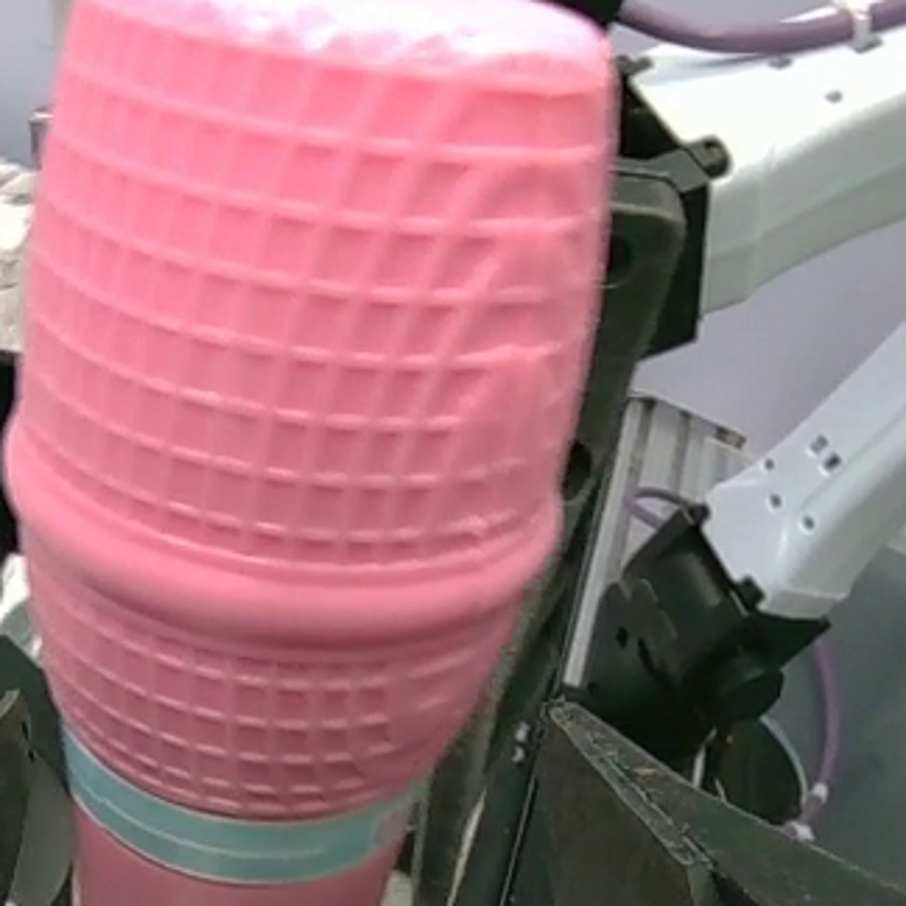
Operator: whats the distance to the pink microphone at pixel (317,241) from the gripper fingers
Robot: 88 millimetres.
